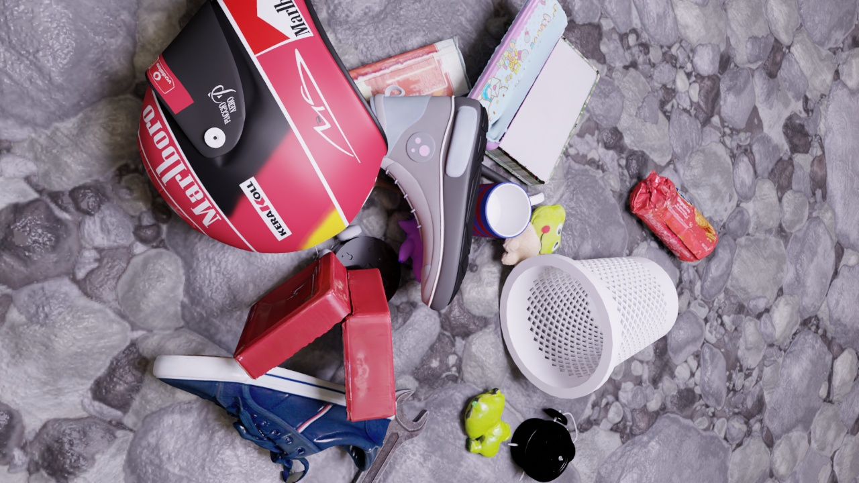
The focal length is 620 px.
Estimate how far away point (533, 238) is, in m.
0.864
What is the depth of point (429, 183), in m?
0.697
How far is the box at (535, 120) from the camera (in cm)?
89.4
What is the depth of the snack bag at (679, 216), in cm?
101.1
